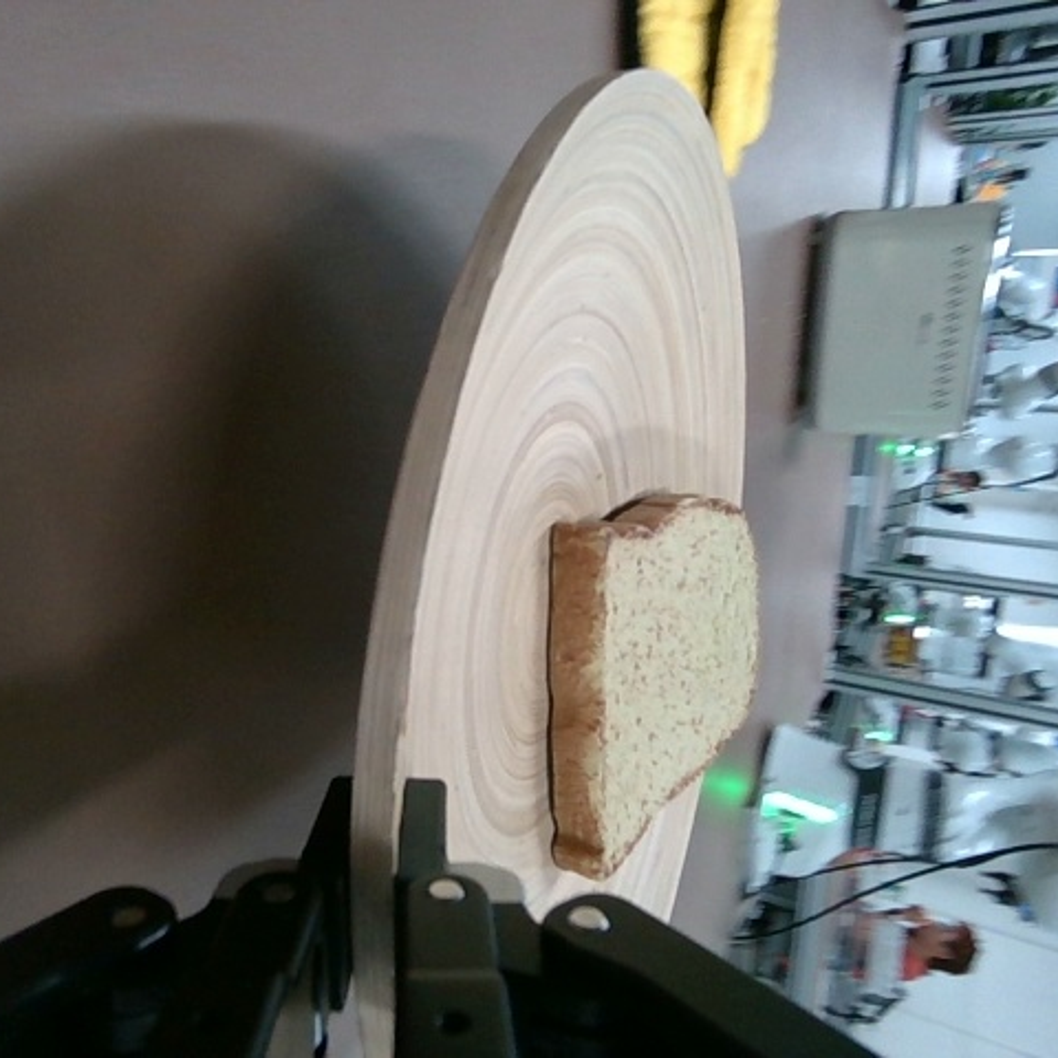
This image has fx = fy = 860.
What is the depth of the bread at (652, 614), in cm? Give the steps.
Actual size ≈ 11.2 cm
Edge pixels: (652, 494), (652, 823)
Size in the image = 823 - 494 = 329 px
Distance = focal length * actual size / size in the image = 860 * 11.2 / 329 = 29.3 cm
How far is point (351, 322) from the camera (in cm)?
25.9
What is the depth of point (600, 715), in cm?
25.7
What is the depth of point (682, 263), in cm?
28.5
